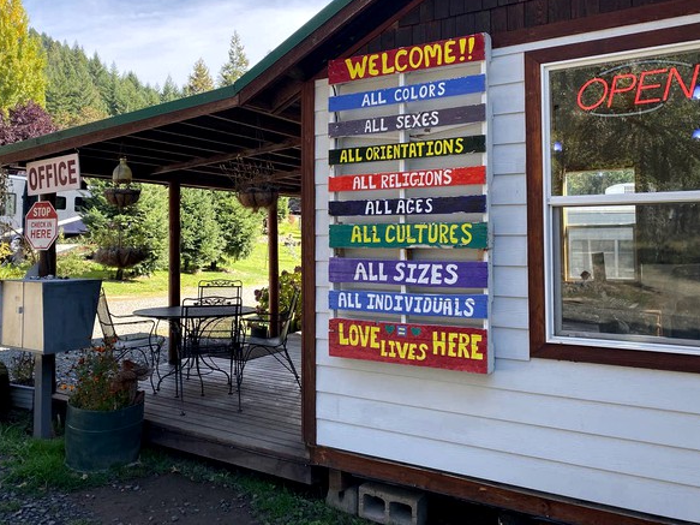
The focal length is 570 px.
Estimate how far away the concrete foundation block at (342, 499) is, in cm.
343.4
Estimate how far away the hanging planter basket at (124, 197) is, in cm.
547.7
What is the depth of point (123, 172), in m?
5.305
